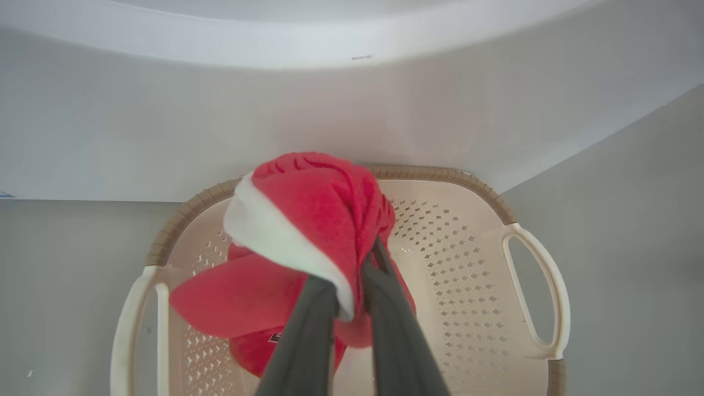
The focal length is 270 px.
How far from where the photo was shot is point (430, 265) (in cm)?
30.2

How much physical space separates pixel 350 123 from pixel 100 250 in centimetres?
31.0

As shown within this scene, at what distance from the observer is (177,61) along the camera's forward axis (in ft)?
0.409

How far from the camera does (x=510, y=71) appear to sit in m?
0.132

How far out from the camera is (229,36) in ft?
0.398

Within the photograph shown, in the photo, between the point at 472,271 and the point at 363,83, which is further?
the point at 472,271

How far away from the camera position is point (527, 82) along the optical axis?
14.0cm

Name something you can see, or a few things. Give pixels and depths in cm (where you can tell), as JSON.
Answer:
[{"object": "basket", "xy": [456, 248], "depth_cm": 26.9}, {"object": "bunched cloth", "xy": [313, 209]}]

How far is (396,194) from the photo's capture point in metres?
0.255

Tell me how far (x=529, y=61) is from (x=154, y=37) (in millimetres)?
177

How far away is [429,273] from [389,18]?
0.850ft

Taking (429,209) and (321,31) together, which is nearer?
(321,31)

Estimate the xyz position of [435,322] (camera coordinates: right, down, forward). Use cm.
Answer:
(9.3, 14.4, 29.4)

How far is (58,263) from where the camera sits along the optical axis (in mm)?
263

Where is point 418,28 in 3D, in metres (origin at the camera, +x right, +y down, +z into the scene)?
(0.032, -0.077, 0.123)

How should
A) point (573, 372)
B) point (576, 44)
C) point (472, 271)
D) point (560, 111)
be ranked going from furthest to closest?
point (573, 372) → point (472, 271) → point (560, 111) → point (576, 44)

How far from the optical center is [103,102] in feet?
0.447

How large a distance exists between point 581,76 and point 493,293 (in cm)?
17.8
